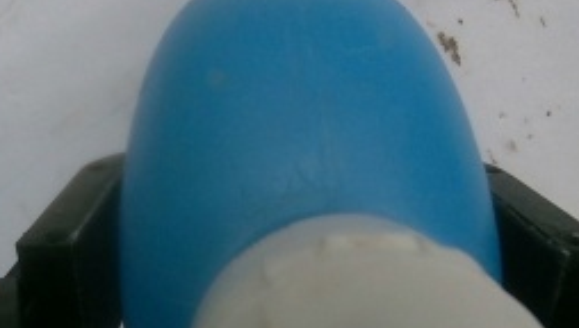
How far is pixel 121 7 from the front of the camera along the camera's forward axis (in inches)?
8.23

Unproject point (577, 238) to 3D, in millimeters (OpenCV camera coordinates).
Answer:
(44, 12, 81)

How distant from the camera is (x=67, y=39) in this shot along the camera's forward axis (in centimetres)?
20.7

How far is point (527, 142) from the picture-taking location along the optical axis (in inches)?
9.47

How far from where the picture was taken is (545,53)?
9.32 inches

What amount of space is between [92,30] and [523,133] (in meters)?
0.200

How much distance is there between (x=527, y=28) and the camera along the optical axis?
0.234 m

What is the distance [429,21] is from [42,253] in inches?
7.90

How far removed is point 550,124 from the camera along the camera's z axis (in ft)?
0.790

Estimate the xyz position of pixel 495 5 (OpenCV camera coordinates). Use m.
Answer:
(0.091, -0.071, 0.231)

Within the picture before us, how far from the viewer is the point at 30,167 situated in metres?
0.211

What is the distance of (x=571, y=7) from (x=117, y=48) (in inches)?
8.02

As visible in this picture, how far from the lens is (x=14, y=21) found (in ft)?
0.668

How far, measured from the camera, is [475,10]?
23.0 cm

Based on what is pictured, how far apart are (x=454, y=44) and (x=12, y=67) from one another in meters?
0.196

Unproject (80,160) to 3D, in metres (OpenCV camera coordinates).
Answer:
(-0.093, -0.002, 0.213)
